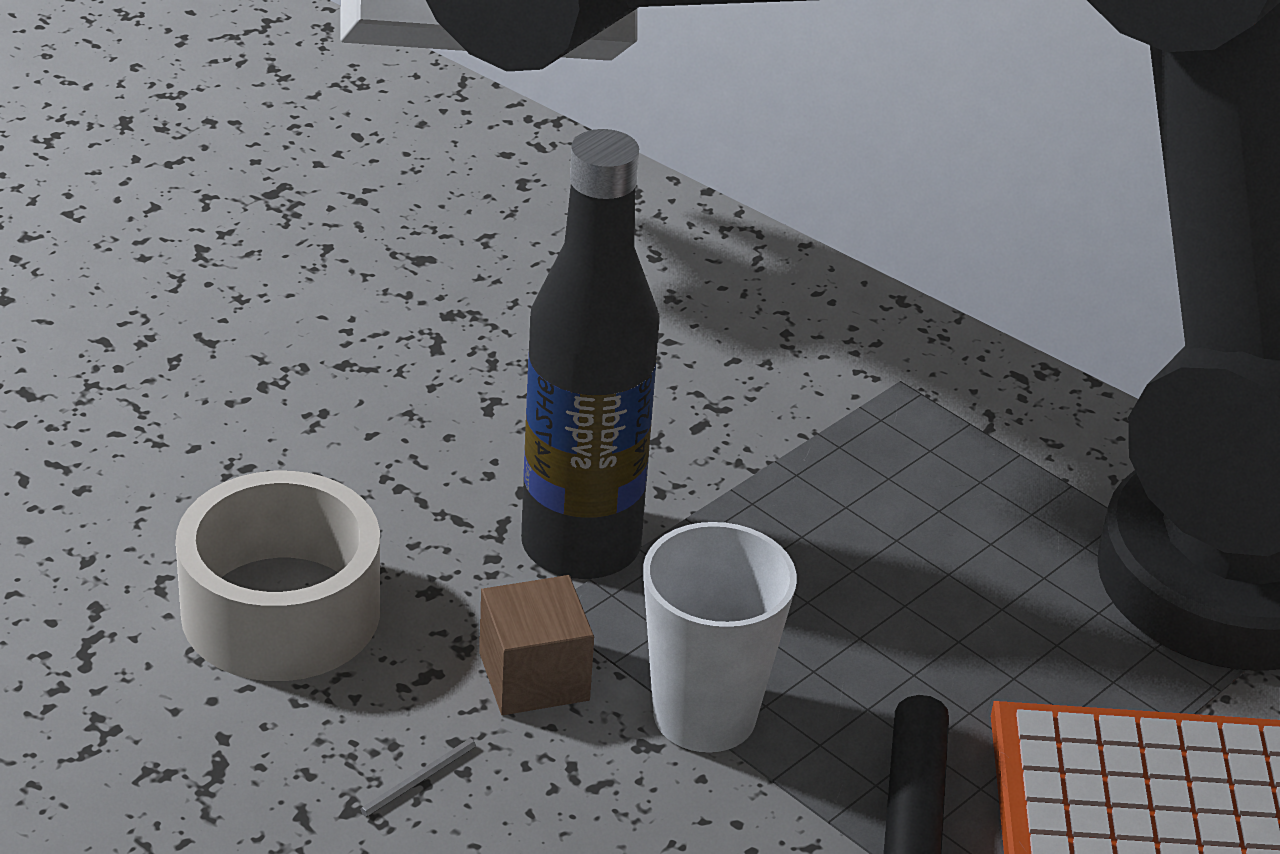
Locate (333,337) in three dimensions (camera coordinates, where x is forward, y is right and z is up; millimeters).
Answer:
(1415, -166, 48)

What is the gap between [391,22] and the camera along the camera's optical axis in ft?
4.334

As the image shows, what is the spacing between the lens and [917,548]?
1.309 meters

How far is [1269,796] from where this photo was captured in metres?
1.168

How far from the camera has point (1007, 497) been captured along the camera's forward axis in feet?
4.407

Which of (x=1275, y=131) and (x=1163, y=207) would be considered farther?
(x=1163, y=207)

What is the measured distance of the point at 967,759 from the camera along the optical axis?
119.8 cm

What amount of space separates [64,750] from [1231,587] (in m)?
0.549

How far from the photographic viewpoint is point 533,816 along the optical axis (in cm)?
115.7

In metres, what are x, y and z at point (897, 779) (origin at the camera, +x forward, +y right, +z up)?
(1.157, 0.114, -0.156)

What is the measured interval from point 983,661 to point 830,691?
0.258 feet

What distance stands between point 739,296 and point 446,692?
352 millimetres

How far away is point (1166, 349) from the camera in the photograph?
5.536ft

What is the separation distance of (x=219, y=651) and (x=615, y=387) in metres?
0.220

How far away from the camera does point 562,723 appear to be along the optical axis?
120.2 centimetres

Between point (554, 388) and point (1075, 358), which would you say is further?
point (1075, 358)

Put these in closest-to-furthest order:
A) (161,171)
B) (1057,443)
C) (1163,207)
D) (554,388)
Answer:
(554,388)
(1057,443)
(161,171)
(1163,207)

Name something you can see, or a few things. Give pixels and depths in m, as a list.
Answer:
- cup [708, 656]: 1.143 m
- cube [536, 644]: 1.181 m
